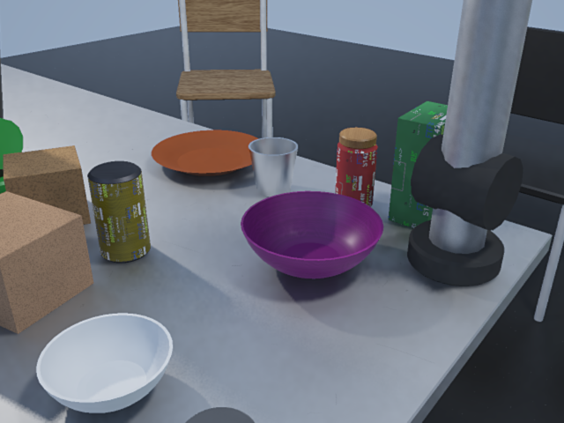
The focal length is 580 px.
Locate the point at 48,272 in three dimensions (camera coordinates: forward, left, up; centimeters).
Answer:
(67.2, 26.4, -6.9)

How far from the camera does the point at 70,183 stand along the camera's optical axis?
83.8cm

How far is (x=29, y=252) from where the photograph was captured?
25.29 inches

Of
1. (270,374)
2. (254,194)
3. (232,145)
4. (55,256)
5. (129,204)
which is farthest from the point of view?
(232,145)

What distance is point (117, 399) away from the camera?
0.516m

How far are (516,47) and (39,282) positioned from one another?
58.6 centimetres

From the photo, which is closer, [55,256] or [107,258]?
[55,256]

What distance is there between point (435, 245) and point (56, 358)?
0.465 m

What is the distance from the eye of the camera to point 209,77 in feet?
9.198

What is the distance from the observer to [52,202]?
0.840m

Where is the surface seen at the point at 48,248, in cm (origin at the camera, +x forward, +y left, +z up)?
(66.3, 26.1, -4.1)

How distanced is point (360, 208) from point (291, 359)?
0.269 m

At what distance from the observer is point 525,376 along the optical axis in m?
1.673

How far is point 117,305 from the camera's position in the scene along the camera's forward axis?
701 millimetres

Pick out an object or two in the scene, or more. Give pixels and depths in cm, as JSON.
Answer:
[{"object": "cup", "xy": [273, 166], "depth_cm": 92.2}, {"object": "box", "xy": [48, 178], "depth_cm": 82.4}, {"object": "bowl", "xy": [105, 362], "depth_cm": 60.8}]

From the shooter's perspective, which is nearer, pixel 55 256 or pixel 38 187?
pixel 55 256

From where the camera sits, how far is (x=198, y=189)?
979mm

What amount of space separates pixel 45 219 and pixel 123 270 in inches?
4.93
